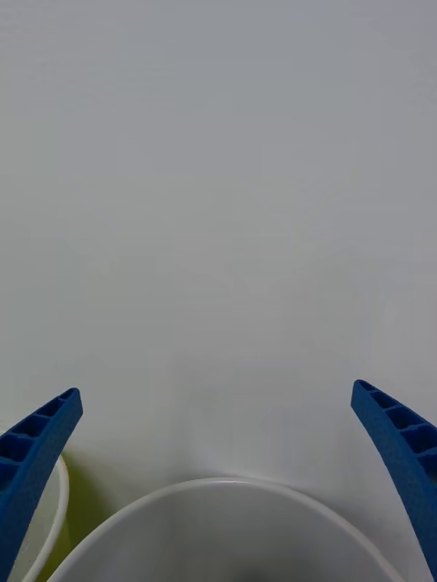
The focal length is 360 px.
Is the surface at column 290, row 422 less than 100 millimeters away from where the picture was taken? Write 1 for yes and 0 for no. 0
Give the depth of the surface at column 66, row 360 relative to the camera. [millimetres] About 272 millimeters
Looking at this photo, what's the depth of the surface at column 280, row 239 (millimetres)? About 196 millimeters
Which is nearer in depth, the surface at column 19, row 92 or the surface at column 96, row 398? The surface at column 19, row 92
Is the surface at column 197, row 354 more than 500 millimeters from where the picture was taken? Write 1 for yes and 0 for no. 0
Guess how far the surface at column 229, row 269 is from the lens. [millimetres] About 208 millimeters
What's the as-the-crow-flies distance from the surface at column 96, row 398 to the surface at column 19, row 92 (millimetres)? About 216 millimeters
